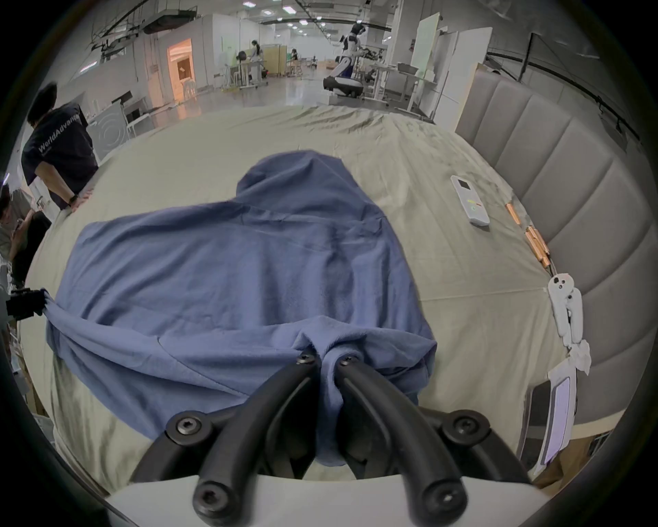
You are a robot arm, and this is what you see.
distance from camera to point (284,221) in millimeters?
Answer: About 231 mm
Could you work out the distance between point (400,104) and point (233,131) in millimeters?
Answer: About 4066 mm
Could you tell me how far apart point (389,241) and point (476,218) really are in millimeters?
Answer: About 197 mm
Which is farther out, point (476,218) or point (435,309)?
Answer: Point (476,218)
From where this photo was taken, how far away is point (400,104) in millimeters?
Answer: About 2845 mm
